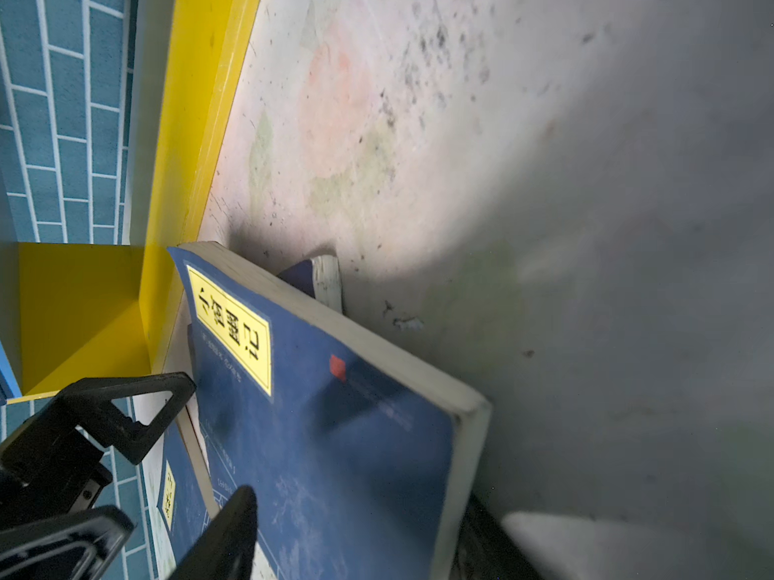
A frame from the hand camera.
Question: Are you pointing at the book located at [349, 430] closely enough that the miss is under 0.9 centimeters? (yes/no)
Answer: No

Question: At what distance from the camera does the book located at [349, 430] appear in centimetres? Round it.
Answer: 9 centimeters

